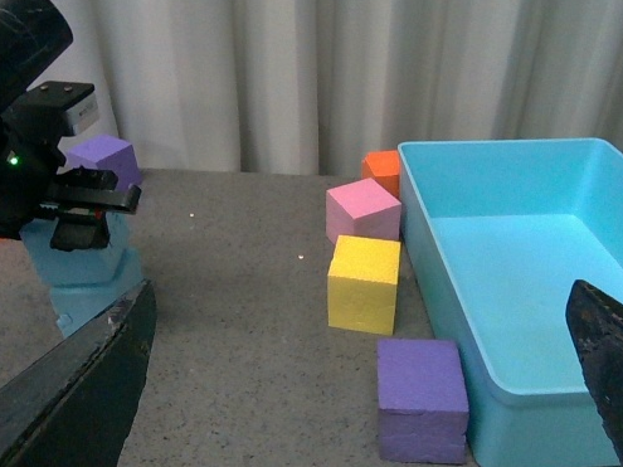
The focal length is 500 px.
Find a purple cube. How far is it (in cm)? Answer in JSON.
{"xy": [419, 375], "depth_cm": 34.4}
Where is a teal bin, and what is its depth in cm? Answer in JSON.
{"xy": [509, 222], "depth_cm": 60.1}
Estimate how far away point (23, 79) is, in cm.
27.3
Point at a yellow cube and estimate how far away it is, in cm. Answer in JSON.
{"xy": [364, 270], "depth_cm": 43.6}
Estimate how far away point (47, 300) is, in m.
0.494
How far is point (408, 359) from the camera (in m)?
0.356
